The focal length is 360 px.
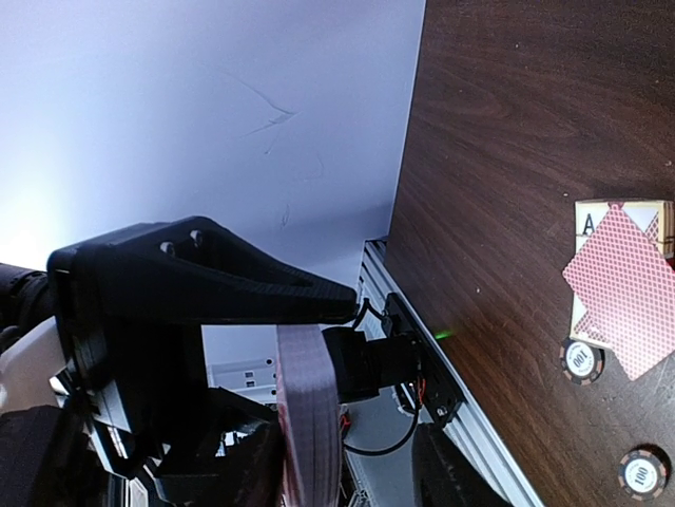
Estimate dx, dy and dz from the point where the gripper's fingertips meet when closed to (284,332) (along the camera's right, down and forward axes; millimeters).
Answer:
(-18, -31, 8)

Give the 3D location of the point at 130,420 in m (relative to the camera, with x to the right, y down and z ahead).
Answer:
(-0.075, 0.060, 0.101)

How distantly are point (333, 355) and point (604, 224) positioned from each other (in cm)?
29.8

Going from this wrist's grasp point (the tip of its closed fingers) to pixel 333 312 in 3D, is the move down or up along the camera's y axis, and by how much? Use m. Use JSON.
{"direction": "up", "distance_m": 0.036}

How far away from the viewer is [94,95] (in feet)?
1.170

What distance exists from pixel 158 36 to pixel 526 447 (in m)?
0.592

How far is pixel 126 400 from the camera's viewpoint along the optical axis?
100mm

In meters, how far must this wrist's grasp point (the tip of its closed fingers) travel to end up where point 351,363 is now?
0.299

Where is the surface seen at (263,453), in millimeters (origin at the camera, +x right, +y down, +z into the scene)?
(-18, 47, 72)

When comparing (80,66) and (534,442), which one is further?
(80,66)

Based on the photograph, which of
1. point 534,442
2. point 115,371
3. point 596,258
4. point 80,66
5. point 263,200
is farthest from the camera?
point 263,200

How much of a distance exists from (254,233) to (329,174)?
0.148m

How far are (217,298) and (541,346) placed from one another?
26.0 cm

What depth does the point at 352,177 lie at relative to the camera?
526mm

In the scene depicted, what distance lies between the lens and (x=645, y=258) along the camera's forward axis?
14.8 centimetres

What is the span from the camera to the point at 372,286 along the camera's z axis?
0.591 metres

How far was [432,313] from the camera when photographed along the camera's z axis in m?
0.416

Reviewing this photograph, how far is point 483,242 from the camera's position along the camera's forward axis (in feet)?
1.054

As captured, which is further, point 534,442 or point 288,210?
point 288,210

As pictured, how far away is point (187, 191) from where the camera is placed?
477 mm

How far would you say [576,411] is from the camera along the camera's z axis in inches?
8.40

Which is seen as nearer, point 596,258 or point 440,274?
point 596,258

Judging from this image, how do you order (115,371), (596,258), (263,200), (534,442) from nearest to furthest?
(115,371) → (596,258) → (534,442) → (263,200)

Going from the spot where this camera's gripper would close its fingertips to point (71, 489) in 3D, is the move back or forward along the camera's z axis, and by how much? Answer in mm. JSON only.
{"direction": "back", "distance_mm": 35}

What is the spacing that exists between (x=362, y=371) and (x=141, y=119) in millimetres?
419

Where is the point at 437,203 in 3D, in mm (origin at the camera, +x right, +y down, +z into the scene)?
(107, -54, 394)

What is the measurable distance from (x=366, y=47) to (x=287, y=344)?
1.413 ft
